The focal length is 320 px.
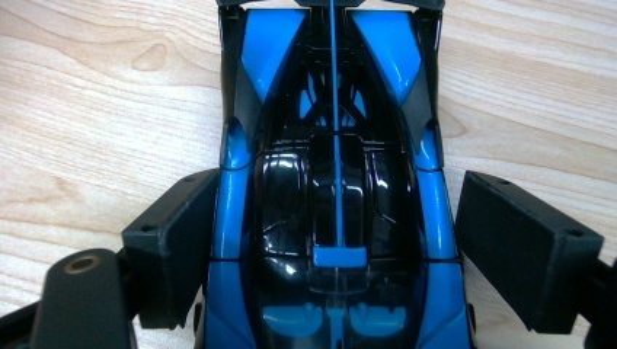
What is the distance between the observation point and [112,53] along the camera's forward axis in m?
0.13

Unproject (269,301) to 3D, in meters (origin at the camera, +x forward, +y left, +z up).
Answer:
(0.069, 0.008, -0.028)

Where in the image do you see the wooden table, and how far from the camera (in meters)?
(88, 109), 0.117 meters

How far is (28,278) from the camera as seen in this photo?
9.7 centimetres

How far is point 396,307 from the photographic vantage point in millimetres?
68

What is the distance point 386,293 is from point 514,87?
0.342ft

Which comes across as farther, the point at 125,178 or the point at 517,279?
the point at 125,178

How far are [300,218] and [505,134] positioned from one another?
0.09 metres

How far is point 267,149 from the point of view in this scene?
7.9 cm

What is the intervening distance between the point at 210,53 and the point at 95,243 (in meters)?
0.08

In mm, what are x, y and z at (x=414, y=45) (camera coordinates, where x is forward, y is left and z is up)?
(86, -29, 35)

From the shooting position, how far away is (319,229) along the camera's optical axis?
0.233 feet

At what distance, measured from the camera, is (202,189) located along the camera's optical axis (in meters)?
0.07

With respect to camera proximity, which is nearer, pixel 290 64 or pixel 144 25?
pixel 290 64

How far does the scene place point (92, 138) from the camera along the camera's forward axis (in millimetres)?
113

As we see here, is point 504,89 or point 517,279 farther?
point 504,89

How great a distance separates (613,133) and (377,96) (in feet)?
0.34

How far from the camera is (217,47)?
128 millimetres
